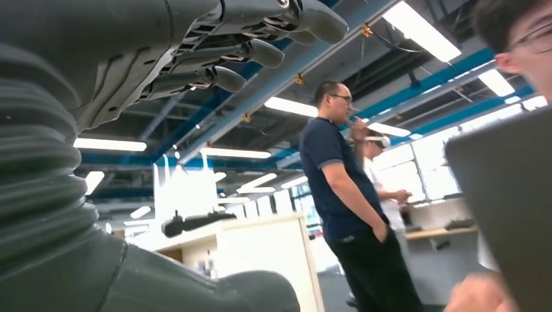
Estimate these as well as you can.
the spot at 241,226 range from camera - 489mm
